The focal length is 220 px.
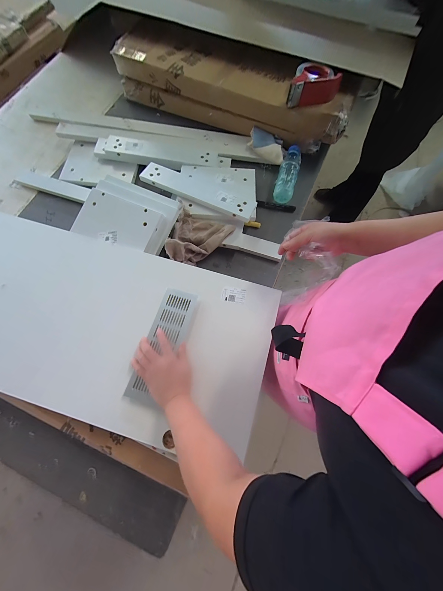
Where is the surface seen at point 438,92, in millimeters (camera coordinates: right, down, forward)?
(769, -719, 783)

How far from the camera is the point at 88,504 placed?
0.485m

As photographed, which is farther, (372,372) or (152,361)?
(152,361)

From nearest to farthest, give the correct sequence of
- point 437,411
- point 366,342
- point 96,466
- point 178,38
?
point 437,411
point 366,342
point 96,466
point 178,38

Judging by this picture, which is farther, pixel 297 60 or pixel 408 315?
pixel 297 60

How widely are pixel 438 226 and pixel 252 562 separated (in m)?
0.481

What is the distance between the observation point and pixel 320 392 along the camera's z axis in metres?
0.221

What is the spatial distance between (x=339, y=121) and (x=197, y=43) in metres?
0.534

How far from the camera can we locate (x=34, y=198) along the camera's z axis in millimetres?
715

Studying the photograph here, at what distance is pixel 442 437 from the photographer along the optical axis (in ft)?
0.420

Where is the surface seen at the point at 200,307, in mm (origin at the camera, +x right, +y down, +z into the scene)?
(-49, 29, 514)

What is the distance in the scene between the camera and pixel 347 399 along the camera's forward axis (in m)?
0.187

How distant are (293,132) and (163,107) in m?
0.481

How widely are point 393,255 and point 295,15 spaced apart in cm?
91.3

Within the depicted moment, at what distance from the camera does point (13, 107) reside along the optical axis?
32.02 inches

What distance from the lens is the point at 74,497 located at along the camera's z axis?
19.27 inches

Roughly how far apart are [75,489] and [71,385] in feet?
0.773

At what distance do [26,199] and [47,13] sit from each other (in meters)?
1.728

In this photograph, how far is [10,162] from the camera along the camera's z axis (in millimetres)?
758

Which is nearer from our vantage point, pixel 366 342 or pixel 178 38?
pixel 366 342

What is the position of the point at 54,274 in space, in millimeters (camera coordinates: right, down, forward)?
(-423, -54, 560)

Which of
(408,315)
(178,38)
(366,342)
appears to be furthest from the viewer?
(178,38)

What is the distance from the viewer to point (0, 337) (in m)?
0.507
